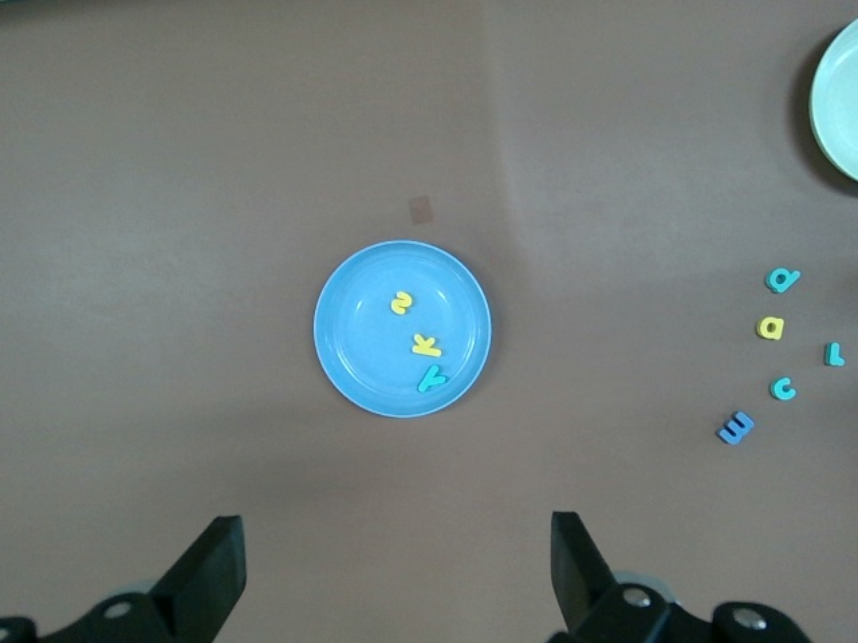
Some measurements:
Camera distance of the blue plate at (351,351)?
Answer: 0.597 metres
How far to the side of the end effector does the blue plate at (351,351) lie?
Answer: Left by 0.084 metres
